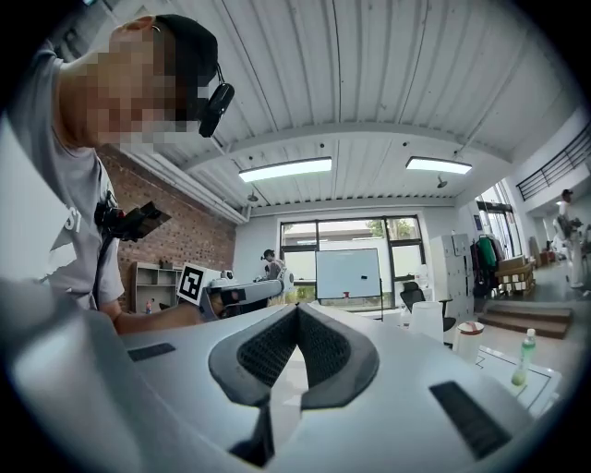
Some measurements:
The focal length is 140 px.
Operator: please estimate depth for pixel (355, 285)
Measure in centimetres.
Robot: Maybe 237.6 centimetres.
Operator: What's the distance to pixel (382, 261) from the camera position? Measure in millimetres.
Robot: Roughly 2908 millimetres from the viewpoint.
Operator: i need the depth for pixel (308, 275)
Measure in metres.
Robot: 3.201 metres.
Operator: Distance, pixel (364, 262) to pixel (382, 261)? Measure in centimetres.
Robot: Around 86.2 centimetres, point to point.
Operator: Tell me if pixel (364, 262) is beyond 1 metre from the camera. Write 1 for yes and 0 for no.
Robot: 1
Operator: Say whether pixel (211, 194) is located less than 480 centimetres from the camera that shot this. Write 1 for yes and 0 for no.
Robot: 1
